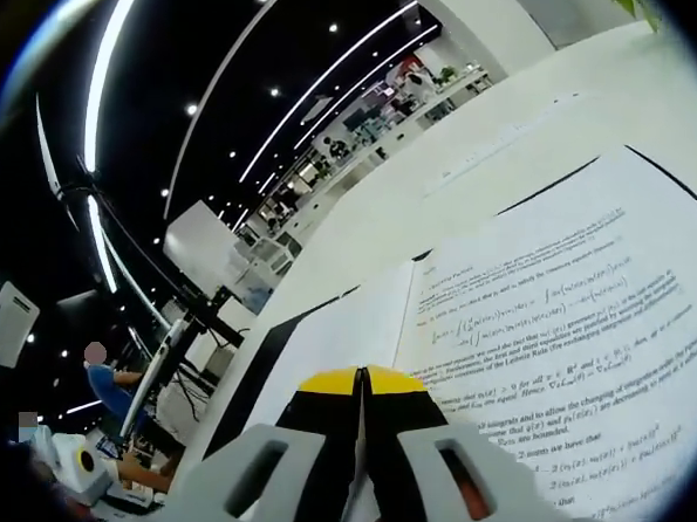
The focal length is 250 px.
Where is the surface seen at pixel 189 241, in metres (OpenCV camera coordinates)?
(-2.926, -0.357, 3.867)

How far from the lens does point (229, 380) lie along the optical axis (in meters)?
0.375

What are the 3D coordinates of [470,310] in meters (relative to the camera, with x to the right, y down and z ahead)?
(0.063, 0.026, 0.116)

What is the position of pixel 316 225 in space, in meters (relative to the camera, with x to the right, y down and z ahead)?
(-0.342, -0.386, 2.647)

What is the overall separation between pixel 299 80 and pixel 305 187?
7.685 ft

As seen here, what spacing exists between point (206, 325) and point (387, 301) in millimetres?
485

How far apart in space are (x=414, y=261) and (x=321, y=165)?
5.441 m

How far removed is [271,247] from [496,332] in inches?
126.69

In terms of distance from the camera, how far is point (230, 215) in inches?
201.08

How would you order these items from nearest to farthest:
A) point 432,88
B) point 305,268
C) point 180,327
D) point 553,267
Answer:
point 553,267 < point 180,327 < point 305,268 < point 432,88

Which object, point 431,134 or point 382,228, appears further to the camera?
point 431,134

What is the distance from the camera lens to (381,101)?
160.12 inches

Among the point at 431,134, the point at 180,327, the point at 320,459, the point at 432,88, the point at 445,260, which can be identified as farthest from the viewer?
the point at 432,88

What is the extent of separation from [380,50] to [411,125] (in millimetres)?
4913

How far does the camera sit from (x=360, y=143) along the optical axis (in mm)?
5095

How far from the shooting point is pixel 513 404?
2.50 inches

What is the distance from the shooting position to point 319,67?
365.8 cm

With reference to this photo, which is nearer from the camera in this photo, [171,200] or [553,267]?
[553,267]

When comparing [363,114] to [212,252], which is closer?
[212,252]

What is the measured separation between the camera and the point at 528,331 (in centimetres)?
8.0

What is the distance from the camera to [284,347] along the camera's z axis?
294 millimetres

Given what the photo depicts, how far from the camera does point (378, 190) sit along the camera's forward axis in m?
0.566

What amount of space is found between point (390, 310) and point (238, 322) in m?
2.096
